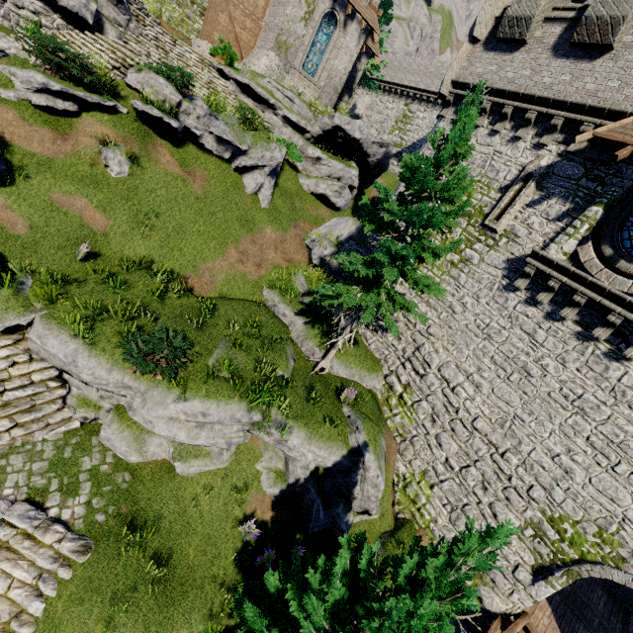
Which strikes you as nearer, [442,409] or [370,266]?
[370,266]

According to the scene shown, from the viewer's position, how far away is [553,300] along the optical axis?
1058 centimetres

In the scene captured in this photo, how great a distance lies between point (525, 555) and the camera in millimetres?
10305

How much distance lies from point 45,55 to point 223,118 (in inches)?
259

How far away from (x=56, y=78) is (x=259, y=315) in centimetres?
1125

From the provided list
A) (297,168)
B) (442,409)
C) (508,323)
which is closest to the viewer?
(508,323)

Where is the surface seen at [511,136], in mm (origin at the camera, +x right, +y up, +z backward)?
(7512, 6904, -12172)

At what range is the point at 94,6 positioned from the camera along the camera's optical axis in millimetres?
14789

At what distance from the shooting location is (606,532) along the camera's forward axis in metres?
9.00

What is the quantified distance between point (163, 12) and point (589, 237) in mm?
28268

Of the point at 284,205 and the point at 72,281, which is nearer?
the point at 72,281

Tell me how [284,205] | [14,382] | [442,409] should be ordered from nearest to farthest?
1. [14,382]
2. [442,409]
3. [284,205]

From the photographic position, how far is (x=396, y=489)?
12.8 meters

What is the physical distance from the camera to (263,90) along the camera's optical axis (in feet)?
67.6

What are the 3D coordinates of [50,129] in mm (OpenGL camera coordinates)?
(-9820, 6930, -11703)

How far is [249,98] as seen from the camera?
2114 centimetres

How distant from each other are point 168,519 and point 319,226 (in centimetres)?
1797

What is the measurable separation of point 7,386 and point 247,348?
6865mm

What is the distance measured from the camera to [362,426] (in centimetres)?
1070

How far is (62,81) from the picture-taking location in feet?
37.8

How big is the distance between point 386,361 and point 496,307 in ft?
16.3

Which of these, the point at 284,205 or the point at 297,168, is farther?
the point at 297,168

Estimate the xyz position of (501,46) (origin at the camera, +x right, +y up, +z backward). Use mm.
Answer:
(7301, 10611, -12461)
